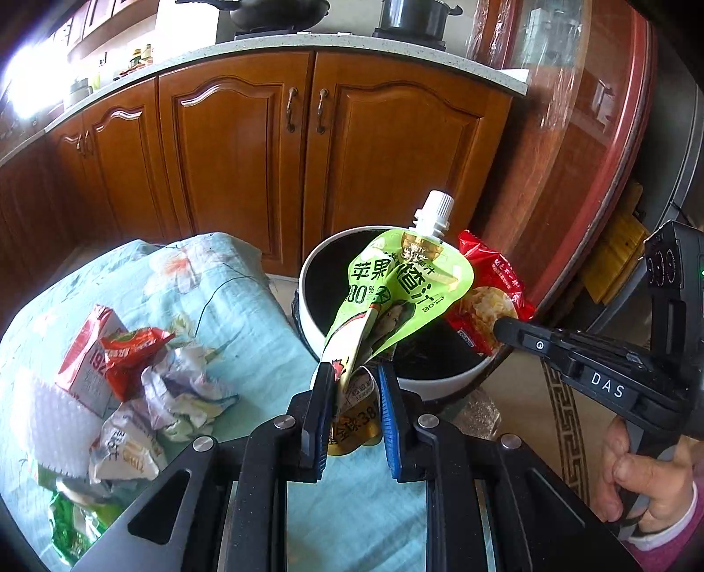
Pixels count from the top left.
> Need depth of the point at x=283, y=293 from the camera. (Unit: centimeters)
88.2 cm
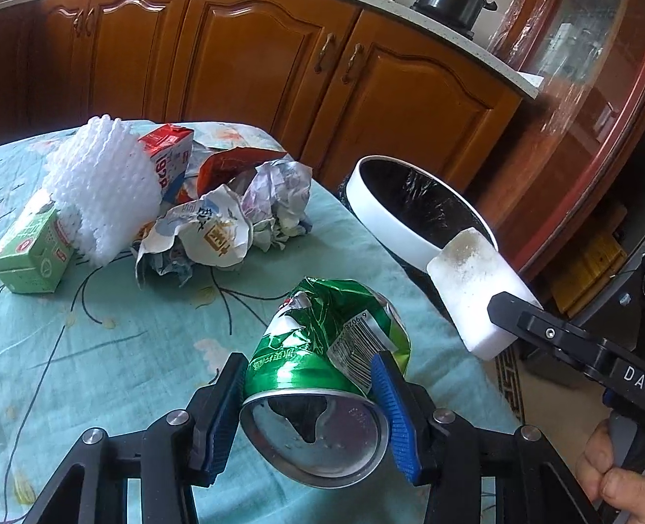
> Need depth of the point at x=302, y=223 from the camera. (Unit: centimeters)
24.3 cm
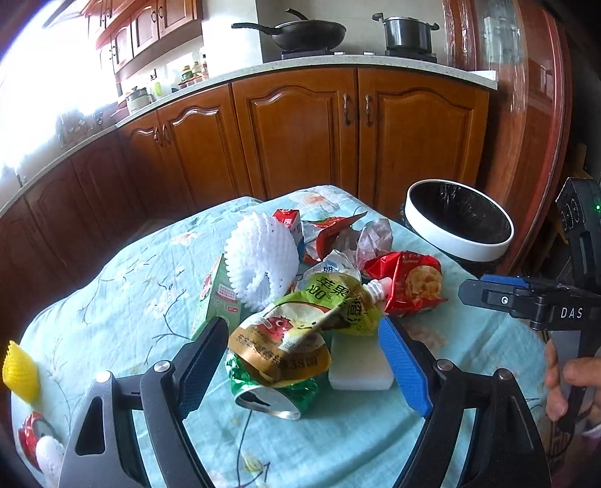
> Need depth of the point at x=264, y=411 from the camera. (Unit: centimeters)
15.9 cm
